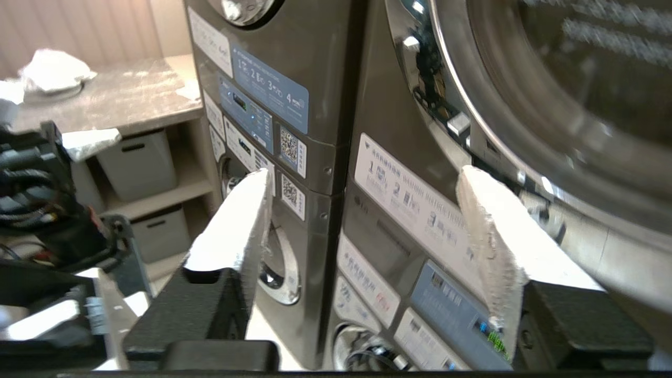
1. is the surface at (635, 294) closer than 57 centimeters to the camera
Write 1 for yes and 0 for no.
1
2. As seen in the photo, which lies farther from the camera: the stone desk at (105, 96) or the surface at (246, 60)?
The stone desk at (105, 96)
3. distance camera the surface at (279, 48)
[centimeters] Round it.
Roughly 61 centimeters
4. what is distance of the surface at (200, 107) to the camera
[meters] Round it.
Roughly 1.20 meters
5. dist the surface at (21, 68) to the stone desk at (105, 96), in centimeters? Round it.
Roughly 34 centimeters
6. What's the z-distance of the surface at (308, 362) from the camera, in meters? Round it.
Roughly 1.29 meters
